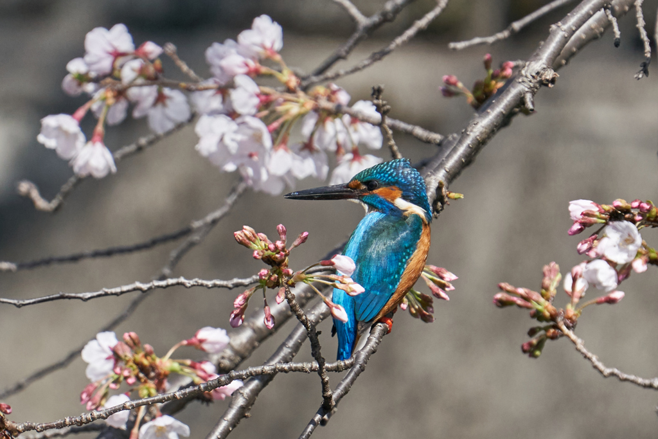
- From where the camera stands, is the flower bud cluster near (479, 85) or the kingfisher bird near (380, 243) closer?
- The closer one is the kingfisher bird.
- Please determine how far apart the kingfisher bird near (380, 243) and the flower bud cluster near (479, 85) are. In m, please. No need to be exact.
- The distance is about 0.17 m.
